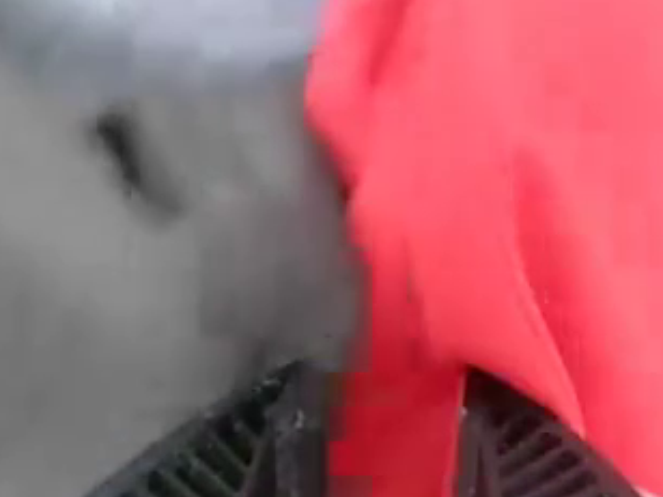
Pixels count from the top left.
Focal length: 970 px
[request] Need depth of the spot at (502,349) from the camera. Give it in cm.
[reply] ~13.2 cm
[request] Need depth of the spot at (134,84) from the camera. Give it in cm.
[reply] ~14.1 cm
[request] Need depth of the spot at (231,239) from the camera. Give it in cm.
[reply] ~14.0 cm
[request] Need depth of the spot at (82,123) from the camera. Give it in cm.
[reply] ~13.9 cm
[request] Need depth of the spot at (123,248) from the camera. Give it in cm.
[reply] ~13.7 cm
